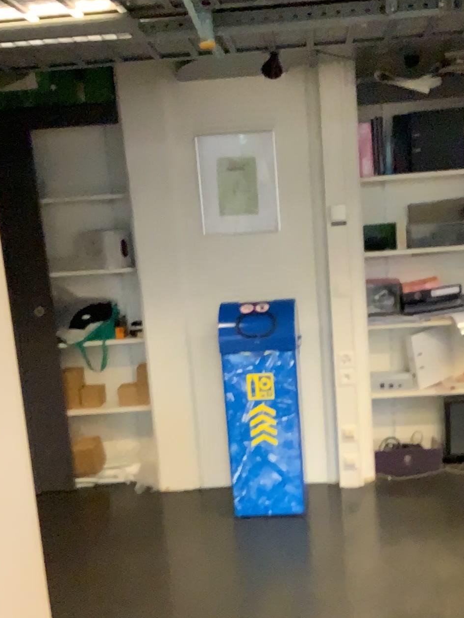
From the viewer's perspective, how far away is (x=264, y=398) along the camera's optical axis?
12.5 feet

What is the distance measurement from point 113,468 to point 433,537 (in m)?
2.07

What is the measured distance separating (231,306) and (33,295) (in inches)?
49.3

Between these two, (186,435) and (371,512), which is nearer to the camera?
(371,512)

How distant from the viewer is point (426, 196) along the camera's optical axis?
4386mm

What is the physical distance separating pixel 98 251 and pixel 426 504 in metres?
2.31

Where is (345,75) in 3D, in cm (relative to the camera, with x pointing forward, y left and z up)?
(404, -57, 118)

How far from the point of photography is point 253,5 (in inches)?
105

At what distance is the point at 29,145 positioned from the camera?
451 centimetres

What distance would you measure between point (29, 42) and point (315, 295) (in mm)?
1979

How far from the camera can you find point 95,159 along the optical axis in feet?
15.1

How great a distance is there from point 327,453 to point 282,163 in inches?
61.8

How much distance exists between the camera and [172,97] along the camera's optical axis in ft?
13.8

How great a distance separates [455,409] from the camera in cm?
446

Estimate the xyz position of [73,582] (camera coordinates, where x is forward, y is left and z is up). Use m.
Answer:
(3.33, 0.68, -1.16)

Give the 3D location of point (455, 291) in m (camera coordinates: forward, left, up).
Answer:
(4.35, -1.25, 0.10)

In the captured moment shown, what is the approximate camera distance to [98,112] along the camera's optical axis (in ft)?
13.6

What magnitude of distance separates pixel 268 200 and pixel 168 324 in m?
0.86

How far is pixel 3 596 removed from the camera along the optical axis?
199 centimetres
